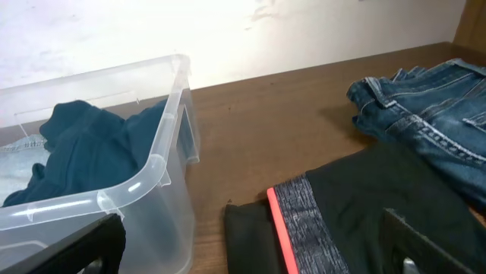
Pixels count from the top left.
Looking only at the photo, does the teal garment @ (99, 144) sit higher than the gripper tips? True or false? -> true
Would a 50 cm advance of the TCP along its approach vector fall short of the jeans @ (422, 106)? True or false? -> false
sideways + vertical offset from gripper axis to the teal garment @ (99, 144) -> 17.3 cm left / 6.0 cm down
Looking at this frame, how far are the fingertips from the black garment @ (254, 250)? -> 14.5 cm
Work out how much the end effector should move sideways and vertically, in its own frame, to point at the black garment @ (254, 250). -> 1.1 cm right / 11.5 cm down
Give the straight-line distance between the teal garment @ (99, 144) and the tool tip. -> 26.5 cm
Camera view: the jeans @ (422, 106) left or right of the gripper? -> right
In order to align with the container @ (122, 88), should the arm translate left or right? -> left
